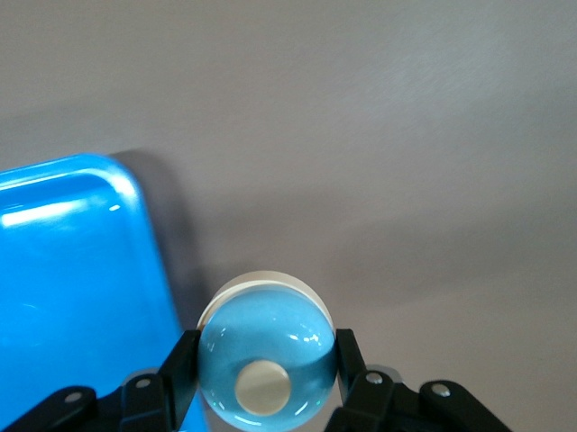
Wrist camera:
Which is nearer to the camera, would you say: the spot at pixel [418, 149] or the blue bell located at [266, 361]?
The blue bell located at [266, 361]
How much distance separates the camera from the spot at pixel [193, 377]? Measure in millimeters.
140 millimeters
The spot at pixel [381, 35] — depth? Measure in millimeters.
235 millimeters
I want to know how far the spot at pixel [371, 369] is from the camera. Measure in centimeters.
11.7 centimeters
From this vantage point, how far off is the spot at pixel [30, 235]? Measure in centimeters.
27.1 centimeters
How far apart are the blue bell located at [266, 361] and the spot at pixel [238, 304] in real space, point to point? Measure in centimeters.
2.4 centimeters
